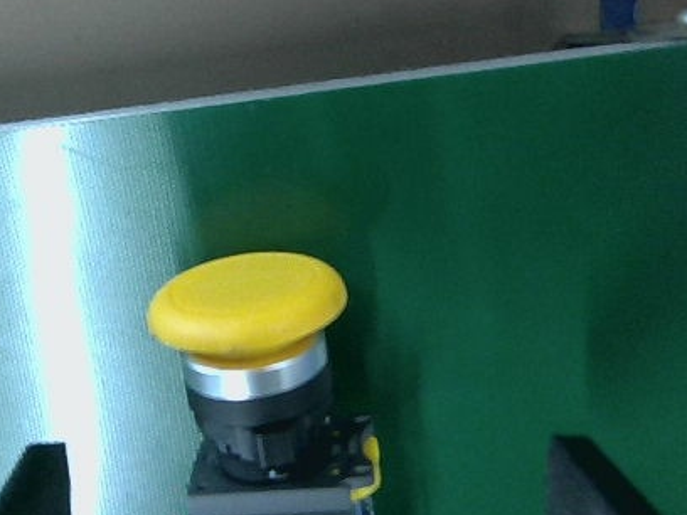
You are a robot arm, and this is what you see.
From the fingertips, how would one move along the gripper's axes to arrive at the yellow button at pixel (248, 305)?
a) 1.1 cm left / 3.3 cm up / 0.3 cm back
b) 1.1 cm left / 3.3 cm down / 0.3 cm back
a) 1.1 cm left / 3.3 cm up / 0.3 cm back
